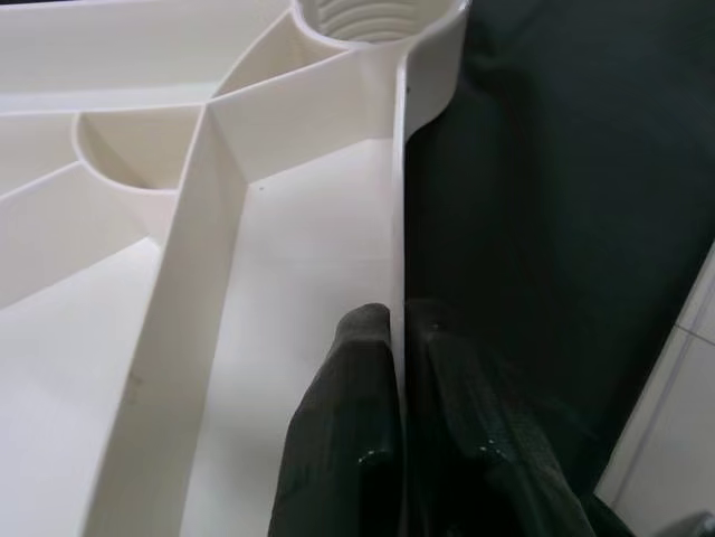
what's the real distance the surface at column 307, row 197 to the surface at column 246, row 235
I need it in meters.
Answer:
0.025 meters
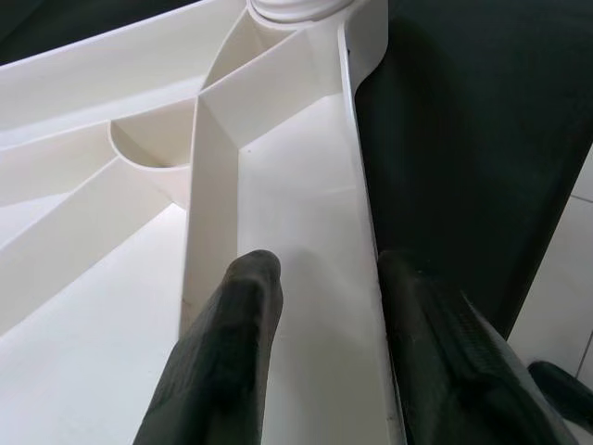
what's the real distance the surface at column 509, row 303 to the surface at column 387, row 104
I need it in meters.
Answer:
0.097 meters
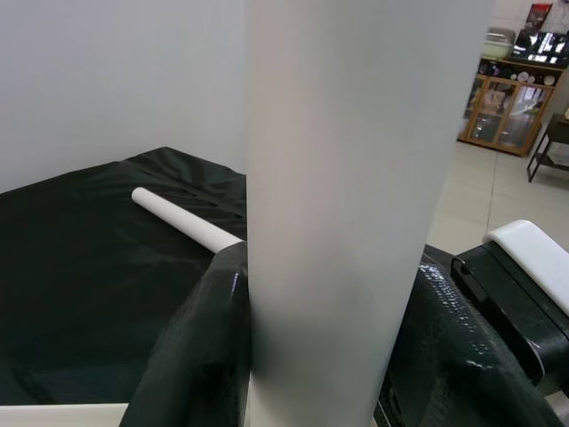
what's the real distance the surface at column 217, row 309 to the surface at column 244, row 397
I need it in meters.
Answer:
0.019 meters
